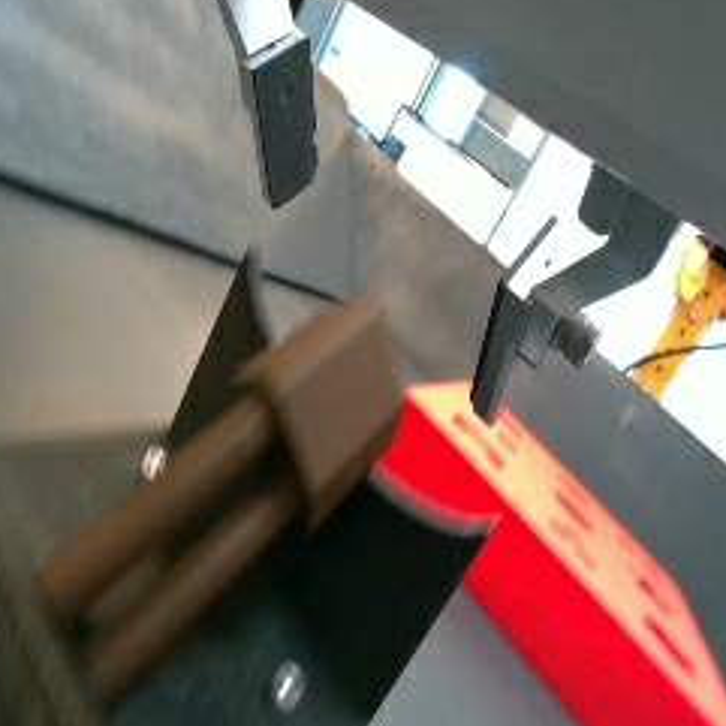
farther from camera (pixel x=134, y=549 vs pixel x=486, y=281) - pixel x=486, y=281
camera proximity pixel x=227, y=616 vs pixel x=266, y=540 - pixel x=266, y=540
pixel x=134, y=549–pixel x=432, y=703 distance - 14.3 centimeters
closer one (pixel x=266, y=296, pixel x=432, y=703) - pixel x=432, y=703
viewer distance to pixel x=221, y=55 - 44.0 centimeters
